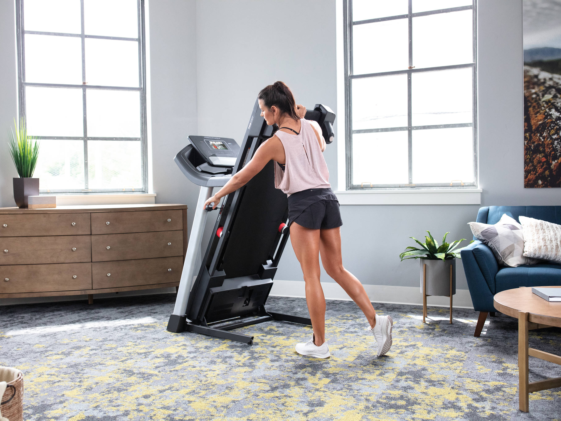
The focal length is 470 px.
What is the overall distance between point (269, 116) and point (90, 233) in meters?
2.13

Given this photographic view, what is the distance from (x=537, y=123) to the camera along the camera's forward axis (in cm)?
373

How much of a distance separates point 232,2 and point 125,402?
387 centimetres

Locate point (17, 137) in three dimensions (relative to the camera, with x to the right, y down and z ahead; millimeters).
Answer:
(-2409, -667, 4199)

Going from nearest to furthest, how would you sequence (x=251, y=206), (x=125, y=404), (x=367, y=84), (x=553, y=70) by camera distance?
1. (x=125, y=404)
2. (x=251, y=206)
3. (x=553, y=70)
4. (x=367, y=84)

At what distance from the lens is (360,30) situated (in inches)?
172

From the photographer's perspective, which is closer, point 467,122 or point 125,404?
point 125,404

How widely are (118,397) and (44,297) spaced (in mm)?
2563

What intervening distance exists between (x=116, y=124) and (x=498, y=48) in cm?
352

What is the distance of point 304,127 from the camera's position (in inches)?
101

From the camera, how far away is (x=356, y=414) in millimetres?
1935

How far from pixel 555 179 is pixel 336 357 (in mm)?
2367

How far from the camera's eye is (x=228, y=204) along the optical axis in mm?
2952

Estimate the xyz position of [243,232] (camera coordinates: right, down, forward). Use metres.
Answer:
(-0.24, 0.15, 3.04)

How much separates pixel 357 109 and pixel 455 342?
2358 millimetres

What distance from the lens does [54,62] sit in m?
4.43

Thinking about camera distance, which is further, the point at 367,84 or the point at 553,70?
the point at 367,84

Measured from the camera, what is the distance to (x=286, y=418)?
1.90 m

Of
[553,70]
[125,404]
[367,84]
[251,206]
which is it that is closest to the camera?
[125,404]

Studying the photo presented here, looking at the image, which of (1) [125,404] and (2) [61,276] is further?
(2) [61,276]

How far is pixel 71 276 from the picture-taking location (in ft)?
12.6

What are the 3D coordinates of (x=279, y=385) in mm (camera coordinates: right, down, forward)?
(-7, 847, 2248)

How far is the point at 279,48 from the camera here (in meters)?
4.45
